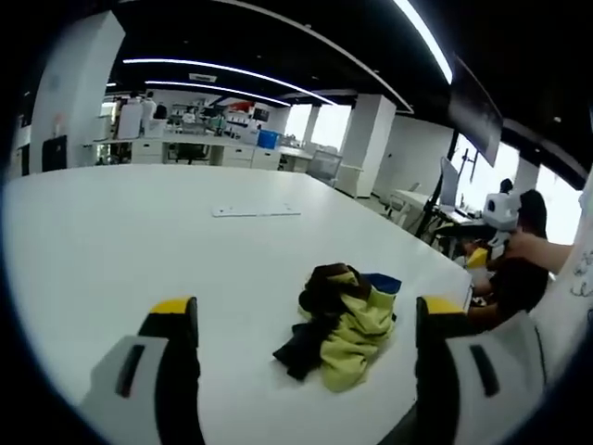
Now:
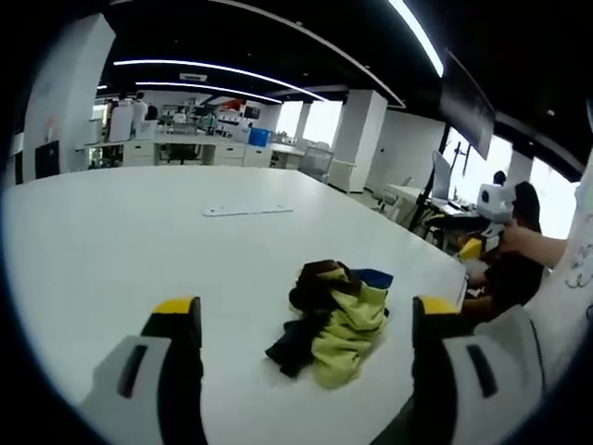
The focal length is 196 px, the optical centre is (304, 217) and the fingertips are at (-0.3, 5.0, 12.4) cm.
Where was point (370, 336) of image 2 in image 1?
[377, 340]
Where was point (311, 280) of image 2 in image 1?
[321, 283]
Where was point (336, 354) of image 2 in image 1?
[344, 358]
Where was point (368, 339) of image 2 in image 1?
[375, 344]
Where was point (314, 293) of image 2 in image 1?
[324, 296]
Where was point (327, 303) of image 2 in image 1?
[337, 306]
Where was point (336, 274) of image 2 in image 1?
[347, 278]
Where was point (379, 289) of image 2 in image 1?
[387, 294]
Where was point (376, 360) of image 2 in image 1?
[383, 364]
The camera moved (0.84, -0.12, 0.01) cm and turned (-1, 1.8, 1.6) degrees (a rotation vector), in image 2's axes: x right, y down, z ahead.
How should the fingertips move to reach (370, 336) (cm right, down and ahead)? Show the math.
In image 1: (377, 340)
Lens distortion: too large to triangulate
Depth by eye: about 22.8 cm
Right of the camera: about 9.3 cm
Down from the camera: about 16.7 cm
From the fingertips = (right, down, depth) - fingertips = (9.3, 16.7, 22.8) - (-0.3, 5.0, 12.4) = (9.6, 11.7, 10.4) cm
Between the fingers? no
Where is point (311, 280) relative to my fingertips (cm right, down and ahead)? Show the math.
In image 1: (321, 283)
Lens distortion: small
Without the rotation = (321, 283) rotated by (1, -1.8, -1.6) degrees = (317, 279)
Shift in x = 317 - 311 = 6 px, too small to triangulate
Depth by eye: about 26.2 cm
Right of the camera: about 1.0 cm
Down from the camera: about 8.7 cm
From the fingertips = (right, down, depth) - fingertips = (1.0, 8.7, 26.2) - (-0.3, 5.0, 12.4) = (1.3, 3.7, 13.8) cm
Between the fingers? no
